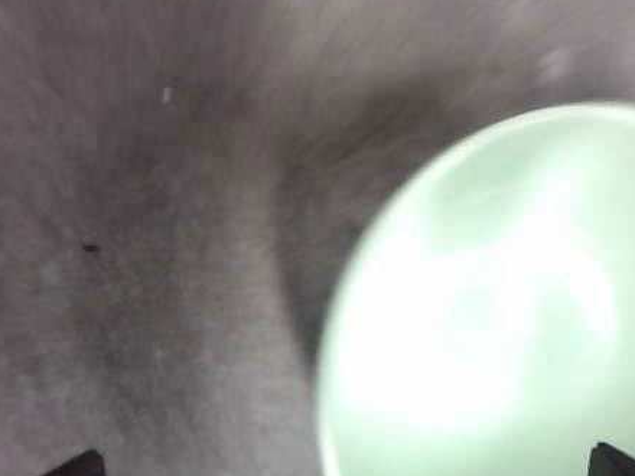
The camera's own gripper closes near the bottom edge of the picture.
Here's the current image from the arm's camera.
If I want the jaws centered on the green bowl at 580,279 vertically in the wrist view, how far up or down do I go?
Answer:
Up 0.2 inches.
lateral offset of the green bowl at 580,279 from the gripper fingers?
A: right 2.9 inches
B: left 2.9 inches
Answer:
A
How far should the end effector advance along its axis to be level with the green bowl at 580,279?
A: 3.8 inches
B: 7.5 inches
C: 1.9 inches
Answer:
A
